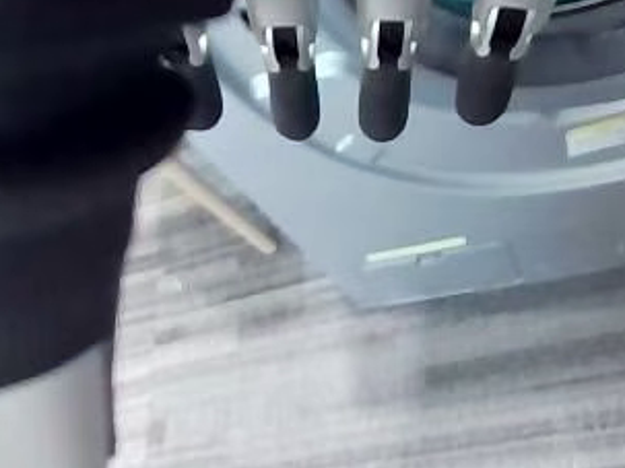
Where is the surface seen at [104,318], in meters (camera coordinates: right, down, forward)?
(-0.023, 0.009, 0.074)

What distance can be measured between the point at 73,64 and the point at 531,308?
1.815 ft

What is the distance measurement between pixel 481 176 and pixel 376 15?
0.259 metres

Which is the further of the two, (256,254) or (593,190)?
(256,254)

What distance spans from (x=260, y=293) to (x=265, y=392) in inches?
4.21

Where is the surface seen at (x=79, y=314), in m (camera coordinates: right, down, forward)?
(-0.024, 0.009, 0.070)

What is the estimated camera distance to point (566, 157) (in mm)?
389

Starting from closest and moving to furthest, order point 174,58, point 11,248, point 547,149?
1. point 11,248
2. point 174,58
3. point 547,149

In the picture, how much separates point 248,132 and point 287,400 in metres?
0.347

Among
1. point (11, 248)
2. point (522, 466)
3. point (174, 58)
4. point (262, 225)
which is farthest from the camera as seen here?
point (262, 225)

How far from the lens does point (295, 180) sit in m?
0.417

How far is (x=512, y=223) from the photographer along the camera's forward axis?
0.458 metres

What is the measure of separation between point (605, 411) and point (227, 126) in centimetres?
37.5

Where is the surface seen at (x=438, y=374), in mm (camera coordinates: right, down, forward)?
(116, 129, 577)

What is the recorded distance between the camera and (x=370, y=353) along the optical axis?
0.615m

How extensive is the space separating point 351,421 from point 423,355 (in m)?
0.093

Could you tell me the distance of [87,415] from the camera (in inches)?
3.00

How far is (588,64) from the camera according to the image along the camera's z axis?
0.347 m

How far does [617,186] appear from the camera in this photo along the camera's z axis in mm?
415

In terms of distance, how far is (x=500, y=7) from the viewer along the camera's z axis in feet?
0.445

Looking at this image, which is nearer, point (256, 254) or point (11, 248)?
point (11, 248)

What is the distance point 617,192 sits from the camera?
1.384 feet

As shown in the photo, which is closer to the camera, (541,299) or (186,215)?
(541,299)
